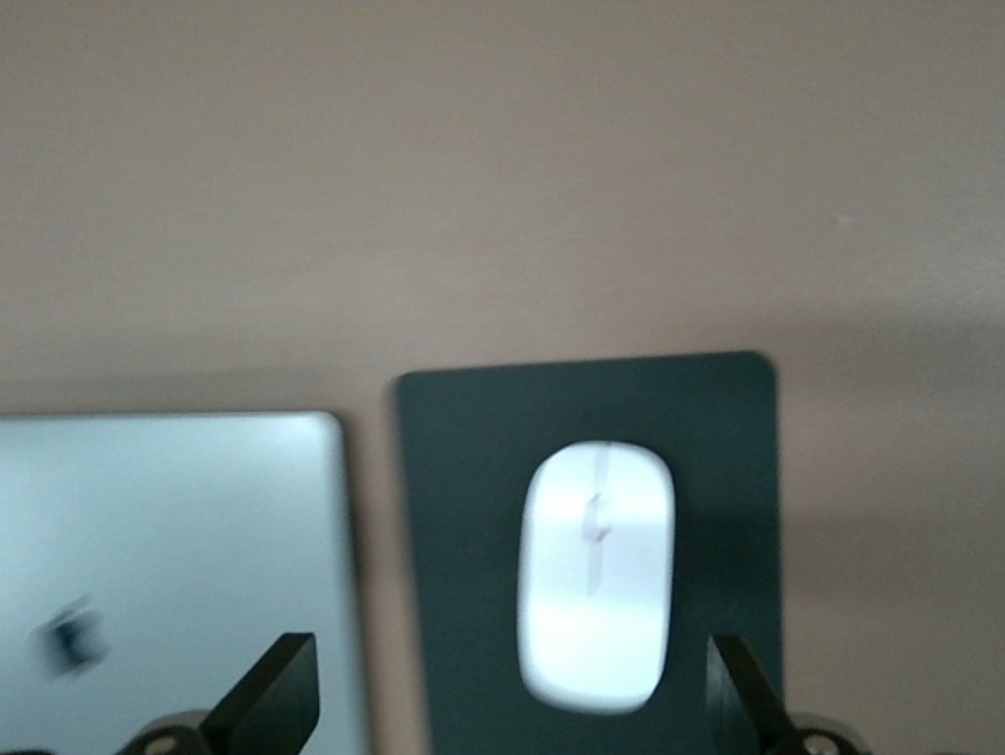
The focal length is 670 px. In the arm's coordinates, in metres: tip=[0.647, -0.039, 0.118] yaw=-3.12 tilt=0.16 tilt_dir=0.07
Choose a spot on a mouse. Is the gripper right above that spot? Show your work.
Mouse: at (595, 575)
Going straight down, the gripper lands at: (572, 546)
Offset right in the image ~ 0.010 m
Offset up in the image ~ -0.012 m
Image right, in the arm's axes = (cos(yaw), sin(yaw)) = (cos(-3.12), sin(-3.12)) = (-1.000, -0.022)
Image up, in the arm's axes = (-sin(yaw), cos(yaw)) = (0.022, -1.000)
Move = offset right * image right + offset up * image up = 0.010 * (-1.000, -0.022) + (-0.012) * (0.022, -1.000) = (-0.010, 0.012) m
New position = tip + move = (0.647, -0.039) + (-0.010, 0.012) = (0.637, -0.027) m
Length of the move = sqrt((-0.010)**2 + 0.012**2) = 0.016 m
Lined up (within 0.02 m)? 0.016 < 0.02, so yes
